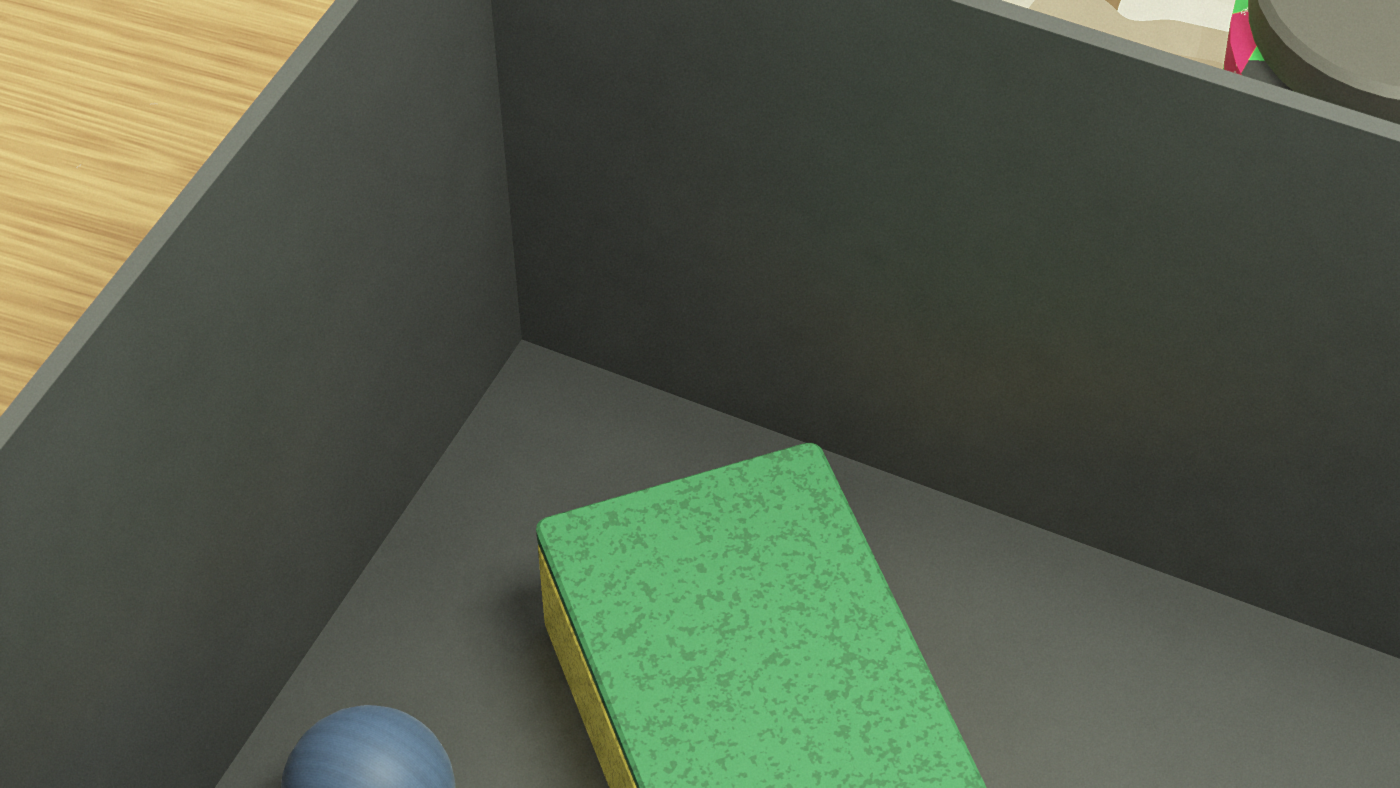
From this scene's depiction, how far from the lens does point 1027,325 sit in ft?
2.462

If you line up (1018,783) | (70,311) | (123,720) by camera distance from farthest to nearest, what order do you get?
1. (70,311)
2. (1018,783)
3. (123,720)

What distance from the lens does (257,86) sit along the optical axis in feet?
2.997

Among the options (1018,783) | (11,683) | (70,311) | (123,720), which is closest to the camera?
(11,683)

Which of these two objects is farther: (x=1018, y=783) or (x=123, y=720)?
(x=1018, y=783)

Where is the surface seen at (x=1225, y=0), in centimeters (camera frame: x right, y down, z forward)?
(33.8, -25.3, 206.7)

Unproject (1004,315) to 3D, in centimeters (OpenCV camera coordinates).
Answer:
(7.1, -1.8, 75.2)

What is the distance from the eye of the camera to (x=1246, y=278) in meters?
0.706

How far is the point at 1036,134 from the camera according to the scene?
0.703m

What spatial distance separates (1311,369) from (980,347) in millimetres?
84

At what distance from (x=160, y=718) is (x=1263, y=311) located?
0.261 meters

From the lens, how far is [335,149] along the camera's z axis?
0.703 meters

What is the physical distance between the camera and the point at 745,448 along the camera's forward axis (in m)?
0.822

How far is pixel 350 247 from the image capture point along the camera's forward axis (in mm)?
727

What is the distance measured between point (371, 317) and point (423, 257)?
25 millimetres

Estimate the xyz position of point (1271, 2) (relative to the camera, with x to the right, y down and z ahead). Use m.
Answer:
(0.130, -0.089, 0.731)

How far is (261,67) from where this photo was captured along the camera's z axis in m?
0.919

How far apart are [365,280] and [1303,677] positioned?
244 millimetres

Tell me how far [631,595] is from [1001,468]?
0.353 ft

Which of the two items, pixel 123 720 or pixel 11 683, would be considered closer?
pixel 11 683

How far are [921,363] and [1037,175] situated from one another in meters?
0.081

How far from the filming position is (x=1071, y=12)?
2062mm

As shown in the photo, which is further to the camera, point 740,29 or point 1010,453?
point 1010,453
